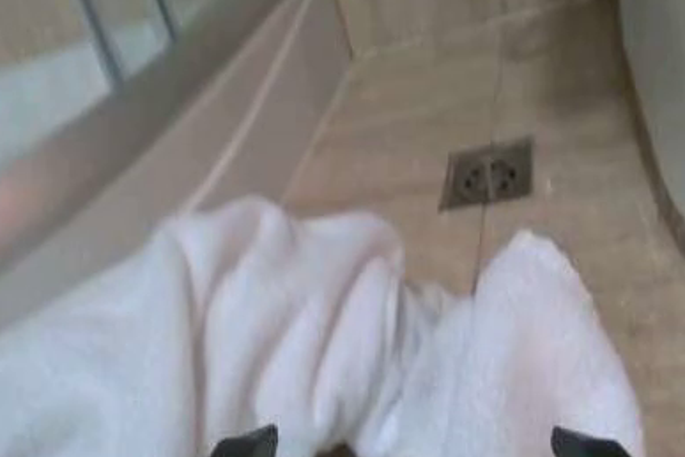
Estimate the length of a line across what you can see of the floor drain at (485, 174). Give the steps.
Real span ~ 10.0 cm
Edge pixels: (443, 184), (531, 165)
Span in the image = sqrt((531 - 443)**2 + (184 - 165)**2) = 90 px
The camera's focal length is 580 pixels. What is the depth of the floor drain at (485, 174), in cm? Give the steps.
Distance = focal length * real span / span in the image = 580 * 10.0 / 90 = 64.4 cm
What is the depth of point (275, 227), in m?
0.457
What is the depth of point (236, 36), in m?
0.729
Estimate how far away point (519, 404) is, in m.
0.301
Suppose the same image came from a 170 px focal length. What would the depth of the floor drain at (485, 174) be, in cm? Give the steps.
Distance = focal length * real span / span in the image = 170 * 10.0 / 90 = 18.9 cm
